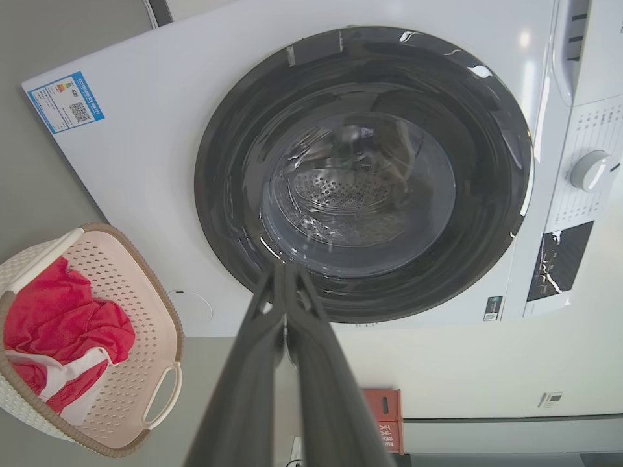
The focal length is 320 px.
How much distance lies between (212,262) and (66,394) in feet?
1.061

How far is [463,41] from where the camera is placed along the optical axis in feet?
1.362

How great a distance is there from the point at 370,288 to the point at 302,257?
0.147 m

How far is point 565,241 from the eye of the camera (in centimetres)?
57.7

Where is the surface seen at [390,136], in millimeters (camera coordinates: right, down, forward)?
(116, -144, 489)

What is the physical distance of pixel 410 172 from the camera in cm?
52.4

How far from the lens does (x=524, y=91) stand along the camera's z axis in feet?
1.472

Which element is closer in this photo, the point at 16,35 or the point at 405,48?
the point at 405,48

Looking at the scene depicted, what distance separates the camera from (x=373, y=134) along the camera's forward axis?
0.494 m

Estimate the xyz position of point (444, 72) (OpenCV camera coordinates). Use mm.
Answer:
(165, -200, 412)

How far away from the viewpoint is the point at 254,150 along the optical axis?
0.500 meters

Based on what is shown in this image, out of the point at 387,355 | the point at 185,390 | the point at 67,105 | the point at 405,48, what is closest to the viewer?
the point at 405,48

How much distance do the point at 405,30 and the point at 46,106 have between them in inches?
22.56

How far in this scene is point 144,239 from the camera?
629 mm

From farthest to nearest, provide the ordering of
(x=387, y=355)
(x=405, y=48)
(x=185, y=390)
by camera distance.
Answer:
(x=387, y=355) > (x=185, y=390) > (x=405, y=48)

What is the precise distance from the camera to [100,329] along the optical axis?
48.4cm

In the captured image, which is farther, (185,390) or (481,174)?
(185,390)

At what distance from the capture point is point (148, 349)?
565 mm

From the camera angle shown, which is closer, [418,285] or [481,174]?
[481,174]

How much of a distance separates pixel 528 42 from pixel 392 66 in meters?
0.180

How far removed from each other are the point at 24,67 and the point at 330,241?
0.633 m

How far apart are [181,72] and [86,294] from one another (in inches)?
15.67

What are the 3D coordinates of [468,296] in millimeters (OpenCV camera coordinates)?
(302, 122, 627)
